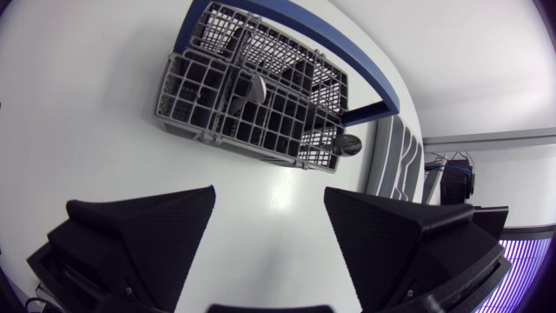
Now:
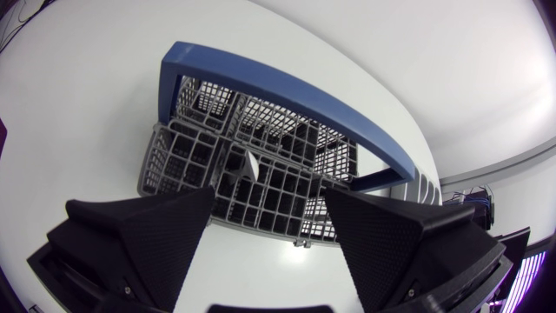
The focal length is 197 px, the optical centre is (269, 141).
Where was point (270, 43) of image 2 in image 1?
out of view
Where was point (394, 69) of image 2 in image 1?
[386, 26]
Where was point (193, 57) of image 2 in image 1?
out of view
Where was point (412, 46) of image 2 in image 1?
[406, 8]
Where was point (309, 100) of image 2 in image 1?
[318, 28]
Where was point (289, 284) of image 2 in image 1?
[283, 216]
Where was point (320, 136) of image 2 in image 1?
[315, 73]
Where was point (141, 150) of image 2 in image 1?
[143, 88]
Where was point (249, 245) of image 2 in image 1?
[247, 175]
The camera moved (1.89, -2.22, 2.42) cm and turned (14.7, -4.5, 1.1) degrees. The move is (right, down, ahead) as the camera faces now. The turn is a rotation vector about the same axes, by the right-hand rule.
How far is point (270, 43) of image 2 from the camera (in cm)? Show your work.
In image 1: out of view, so can't triangulate
Estimated depth: about 40.3 cm
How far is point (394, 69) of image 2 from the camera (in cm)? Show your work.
In image 1: (386, 26)
Lens distortion: too large to triangulate
Estimated depth: about 50.4 cm
